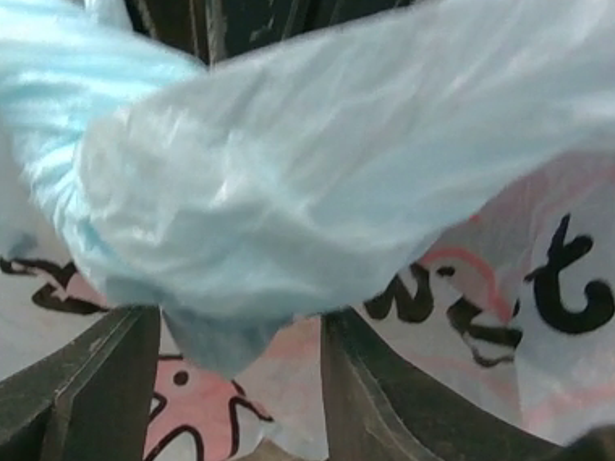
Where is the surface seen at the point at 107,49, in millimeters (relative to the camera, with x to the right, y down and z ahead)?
(-32, -29, 109)

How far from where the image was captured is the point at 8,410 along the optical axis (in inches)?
3.30

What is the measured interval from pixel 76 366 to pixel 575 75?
8.5 cm

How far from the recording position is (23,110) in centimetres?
11.4

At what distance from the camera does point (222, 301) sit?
118mm

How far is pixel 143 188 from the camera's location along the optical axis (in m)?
0.107

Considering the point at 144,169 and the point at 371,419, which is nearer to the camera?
the point at 371,419

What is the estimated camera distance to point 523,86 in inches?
4.11

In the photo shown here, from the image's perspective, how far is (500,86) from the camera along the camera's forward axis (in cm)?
10.3

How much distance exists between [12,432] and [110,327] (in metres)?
0.047

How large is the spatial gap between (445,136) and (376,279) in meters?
0.026

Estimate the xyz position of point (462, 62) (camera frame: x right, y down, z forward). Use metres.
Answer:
(0.022, -0.024, 0.102)

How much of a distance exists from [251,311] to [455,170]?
41 mm

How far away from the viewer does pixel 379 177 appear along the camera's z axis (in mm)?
107

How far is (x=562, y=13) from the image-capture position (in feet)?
0.340

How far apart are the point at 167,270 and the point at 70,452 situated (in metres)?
0.037

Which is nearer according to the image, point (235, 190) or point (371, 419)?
point (371, 419)

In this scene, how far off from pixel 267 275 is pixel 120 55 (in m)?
0.042

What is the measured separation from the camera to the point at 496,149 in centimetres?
10.9

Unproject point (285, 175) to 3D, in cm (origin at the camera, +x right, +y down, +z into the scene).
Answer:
(-0.3, -0.8, 10.5)
